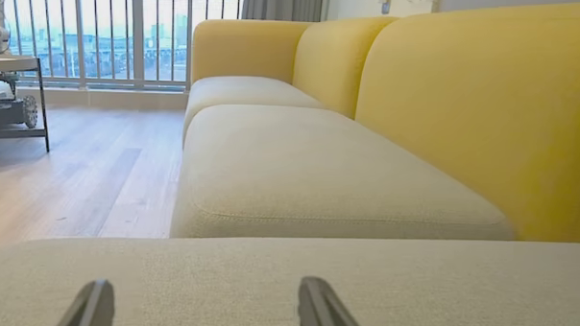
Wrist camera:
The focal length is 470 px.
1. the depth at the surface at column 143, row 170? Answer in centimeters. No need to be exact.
212
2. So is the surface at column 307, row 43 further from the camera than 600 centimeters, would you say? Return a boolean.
False
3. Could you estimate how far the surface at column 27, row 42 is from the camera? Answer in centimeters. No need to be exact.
377
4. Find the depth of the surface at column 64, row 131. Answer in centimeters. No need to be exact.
279
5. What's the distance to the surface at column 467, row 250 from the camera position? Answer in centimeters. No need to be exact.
56
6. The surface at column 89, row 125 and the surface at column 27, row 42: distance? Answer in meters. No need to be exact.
1.34
